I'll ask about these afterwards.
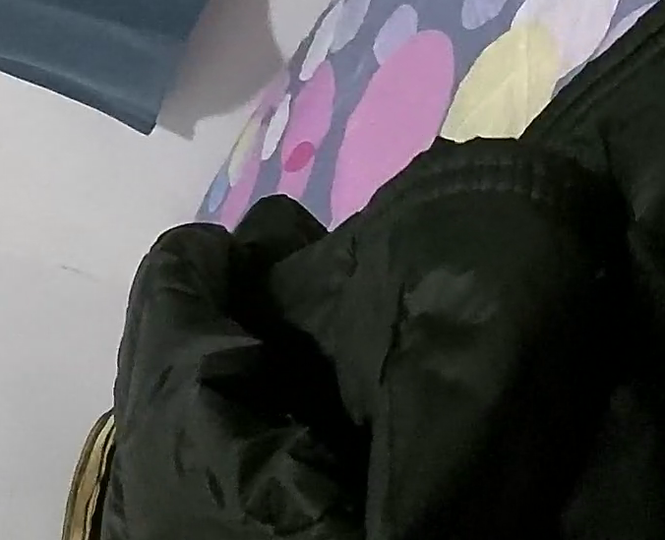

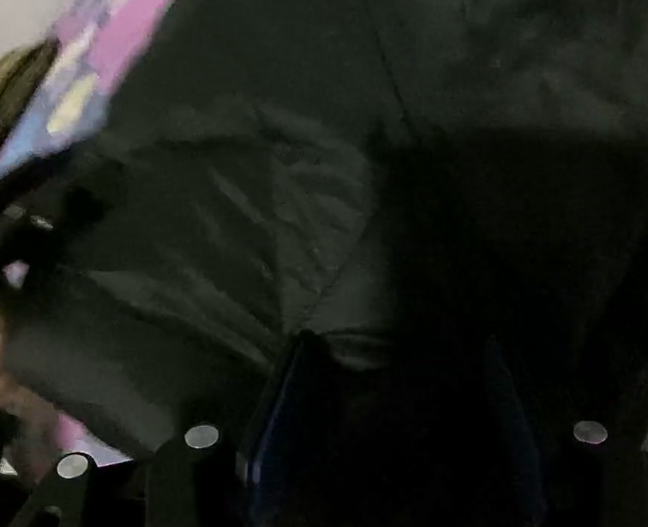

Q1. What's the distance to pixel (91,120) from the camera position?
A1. ~45.4 cm.

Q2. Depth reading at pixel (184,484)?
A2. ~6.9 cm.

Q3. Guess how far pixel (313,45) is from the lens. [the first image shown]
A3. ~69.7 cm.

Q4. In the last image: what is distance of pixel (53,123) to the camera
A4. ~54.4 cm.

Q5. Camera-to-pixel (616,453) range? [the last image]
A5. ~6.3 cm.

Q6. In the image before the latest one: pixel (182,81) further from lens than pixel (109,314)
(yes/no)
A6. No.

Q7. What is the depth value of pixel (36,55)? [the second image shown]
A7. ~69.7 cm.

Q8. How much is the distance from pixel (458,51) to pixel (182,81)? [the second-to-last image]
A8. ~66.9 cm.

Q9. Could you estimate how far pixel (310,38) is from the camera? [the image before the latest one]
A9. ~73.7 cm.

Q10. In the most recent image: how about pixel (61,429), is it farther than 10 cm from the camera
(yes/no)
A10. Yes.

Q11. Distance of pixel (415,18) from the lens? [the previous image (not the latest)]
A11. ~46.1 cm.

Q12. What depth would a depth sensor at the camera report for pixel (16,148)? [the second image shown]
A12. ~62.9 cm.

